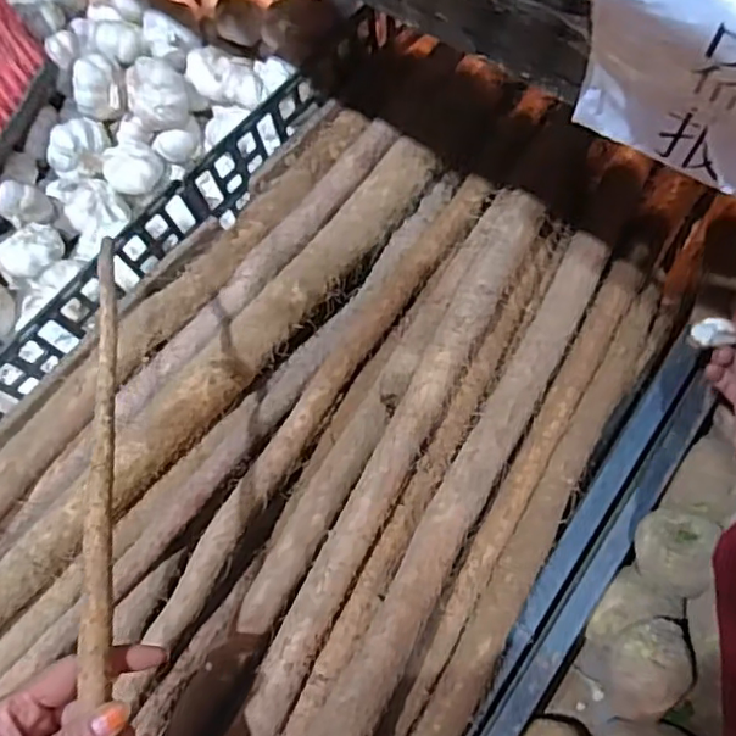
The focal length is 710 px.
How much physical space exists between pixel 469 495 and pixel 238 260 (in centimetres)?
26.0

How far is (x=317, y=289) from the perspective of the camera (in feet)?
1.820

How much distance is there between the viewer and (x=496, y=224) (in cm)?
52.6

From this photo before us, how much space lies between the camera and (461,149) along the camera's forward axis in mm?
582

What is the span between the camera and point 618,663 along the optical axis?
1.606 ft

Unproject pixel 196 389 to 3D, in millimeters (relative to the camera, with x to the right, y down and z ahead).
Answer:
(-126, 17, 526)

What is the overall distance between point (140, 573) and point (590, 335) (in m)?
0.381

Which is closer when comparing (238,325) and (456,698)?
(456,698)

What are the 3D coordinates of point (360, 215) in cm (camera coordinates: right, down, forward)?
(-0.6, -11.7, 56.6)

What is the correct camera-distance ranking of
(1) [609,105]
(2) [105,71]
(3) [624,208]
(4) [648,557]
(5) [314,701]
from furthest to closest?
(2) [105,71]
(3) [624,208]
(4) [648,557]
(5) [314,701]
(1) [609,105]

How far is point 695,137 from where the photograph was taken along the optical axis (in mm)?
262

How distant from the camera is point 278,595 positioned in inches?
18.34

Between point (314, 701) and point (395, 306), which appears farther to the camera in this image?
point (395, 306)

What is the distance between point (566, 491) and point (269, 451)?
0.223 meters

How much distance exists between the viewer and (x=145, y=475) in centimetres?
52.3

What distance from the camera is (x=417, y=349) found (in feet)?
1.686

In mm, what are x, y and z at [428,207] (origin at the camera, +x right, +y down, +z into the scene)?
(50, -129, 598)

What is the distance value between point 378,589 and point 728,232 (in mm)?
407

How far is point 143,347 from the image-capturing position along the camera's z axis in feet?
1.824

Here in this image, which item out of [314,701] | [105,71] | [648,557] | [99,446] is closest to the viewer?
[99,446]

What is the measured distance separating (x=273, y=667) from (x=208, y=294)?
0.286 metres

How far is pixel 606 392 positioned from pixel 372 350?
18.2 centimetres
